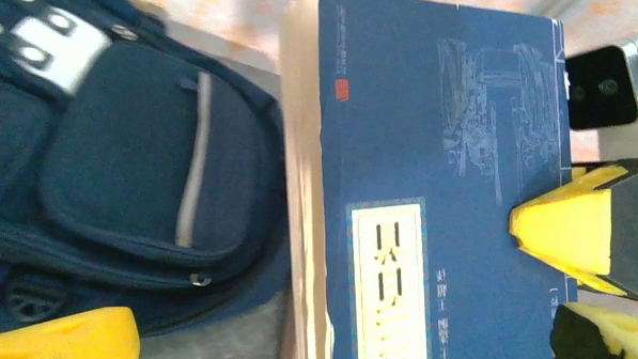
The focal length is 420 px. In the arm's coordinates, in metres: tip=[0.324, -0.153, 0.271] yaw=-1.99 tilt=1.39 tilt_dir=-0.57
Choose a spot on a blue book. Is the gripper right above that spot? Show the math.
Blue book: pixel (428, 234)
Where the gripper would land: below the image
Error right in the image ~ 0.045 m
Error up in the image ~ 0.055 m
Image right, in the arm's axes = (cos(yaw), sin(yaw)) = (cos(-1.99), sin(-1.99)) = (-0.407, -0.913)
Image up, in the arm's axes = (-sin(yaw), cos(yaw)) = (0.913, -0.407)
Move = error right * image right + error up * image up = 0.045 * (-0.407, -0.913) + 0.055 * (0.913, -0.407) = (0.032, -0.063) m
Goal = tip + move = (0.324, -0.153) + (0.032, -0.063) = (0.356, -0.216) m
Distance to move = sqrt(0.032**2 + (-0.063)**2) = 0.071 m
Lined up (within 0.02 m)? 0.071 >= 0.02, so no
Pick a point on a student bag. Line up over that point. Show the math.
Student bag: pixel (139, 159)
Where the gripper would land: below the image
Error right in the image ~ -0.054 m
Error up in the image ~ 0.214 m
Image right, in the arm's axes = (cos(yaw), sin(yaw)) = (cos(-1.99), sin(-1.99)) = (-0.407, -0.913)
Image up, in the arm's axes = (-sin(yaw), cos(yaw)) = (0.913, -0.407)
Move = error right * image right + error up * image up = -0.054 * (-0.407, -0.913) + 0.214 * (0.913, -0.407) = (0.217, -0.038) m
Goal = tip + move = (0.324, -0.153) + (0.217, -0.038) = (0.541, -0.191) m
Distance to move = sqrt(0.217**2 + (-0.038)**2) = 0.220 m
Lined up before moving (within 0.02 m)? 0.220 >= 0.02, so no
